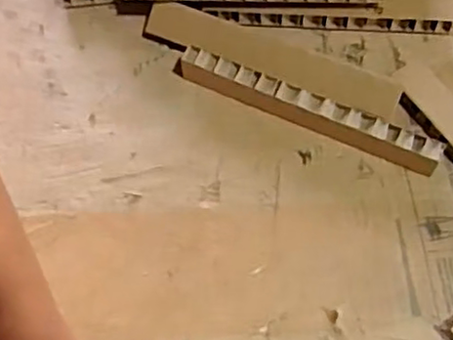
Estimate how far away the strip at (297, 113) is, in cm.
50.6
